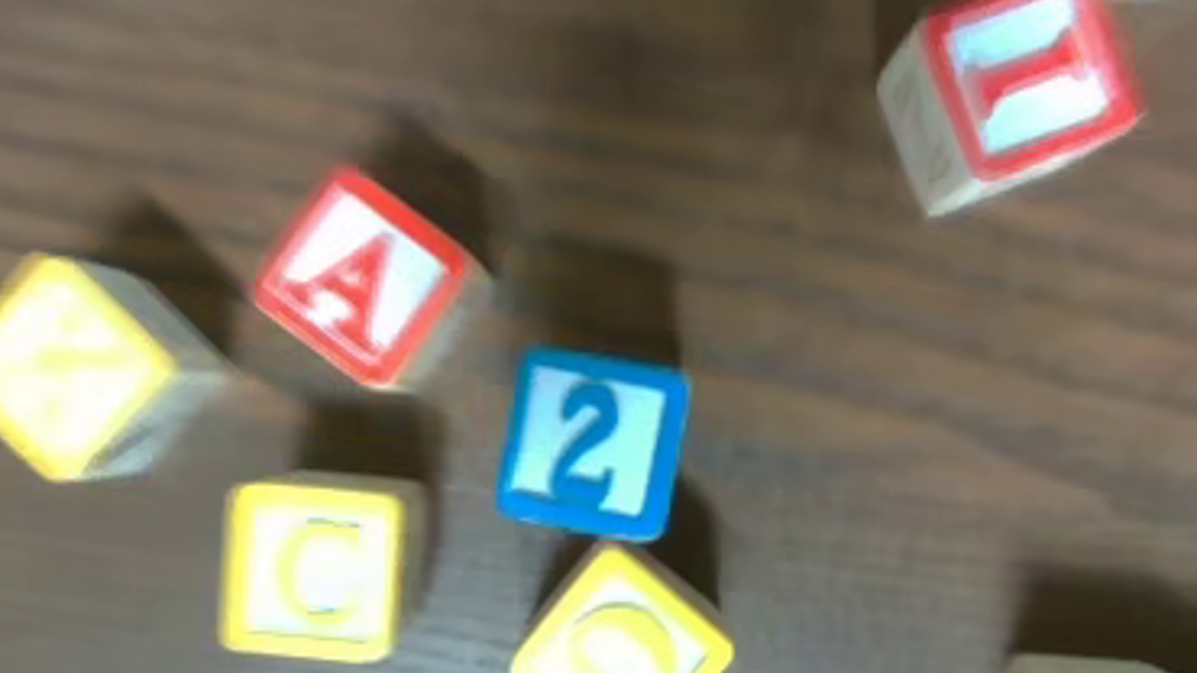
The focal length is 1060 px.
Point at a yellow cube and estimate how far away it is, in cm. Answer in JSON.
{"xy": [625, 648], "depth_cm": 18.6}
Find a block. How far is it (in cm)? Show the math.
Pixel: (1007, 95)
Opposite edges: (889, 131), (1115, 43)
Span in pixels = sqrt((1115 - 889)^2 + (131 - 43)^2) = 243 px
Physical span: about 4.1 cm
Depth = focal length * physical span / span in pixels = 1060 * 4.1 / 243 = 17.9 cm
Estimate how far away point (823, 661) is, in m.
0.214
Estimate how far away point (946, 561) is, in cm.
21.2
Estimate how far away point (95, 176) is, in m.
0.217
